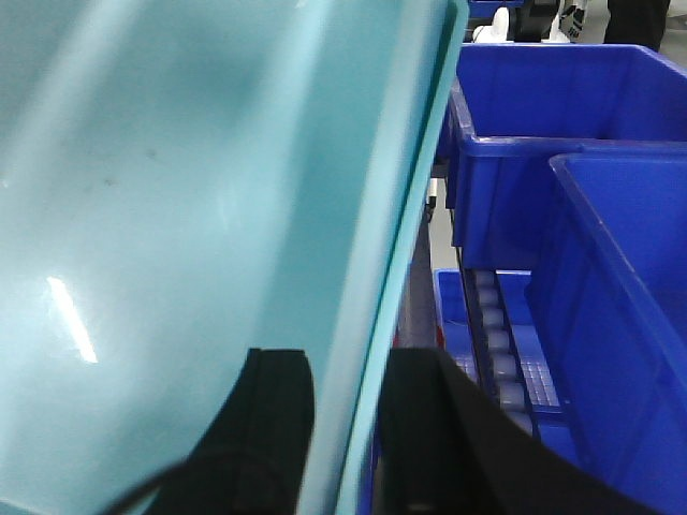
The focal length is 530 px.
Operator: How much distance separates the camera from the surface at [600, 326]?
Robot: 40.7 centimetres.
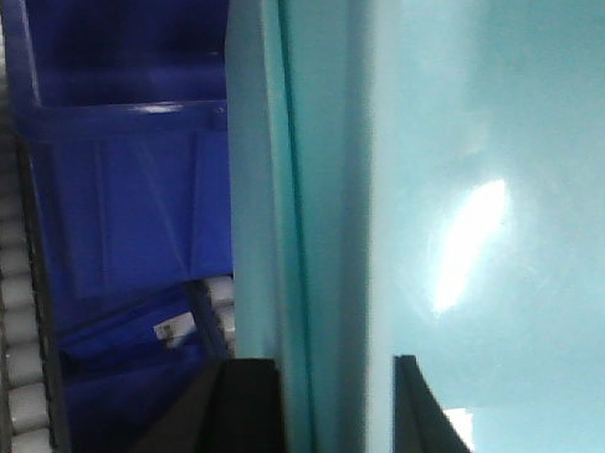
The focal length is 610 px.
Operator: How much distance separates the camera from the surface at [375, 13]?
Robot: 8.2 centimetres.
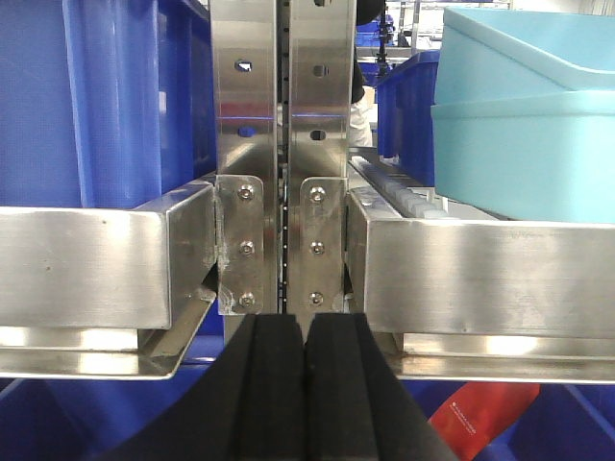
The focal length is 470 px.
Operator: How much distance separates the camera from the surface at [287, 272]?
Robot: 39.8 centimetres.
